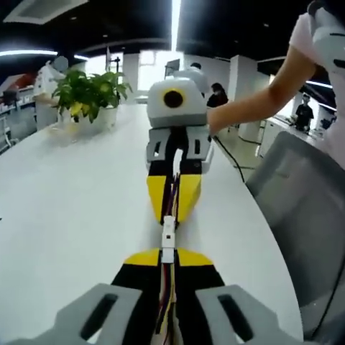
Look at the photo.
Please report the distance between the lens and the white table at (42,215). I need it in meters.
approx. 0.21 meters
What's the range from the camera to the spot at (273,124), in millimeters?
approx. 2242 millimeters
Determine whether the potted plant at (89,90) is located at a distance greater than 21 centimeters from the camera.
yes
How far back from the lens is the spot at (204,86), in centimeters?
approx. 18 centimeters
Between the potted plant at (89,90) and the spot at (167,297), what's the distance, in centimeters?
approx. 71 centimeters
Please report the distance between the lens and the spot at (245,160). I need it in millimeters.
approx. 2580 millimeters
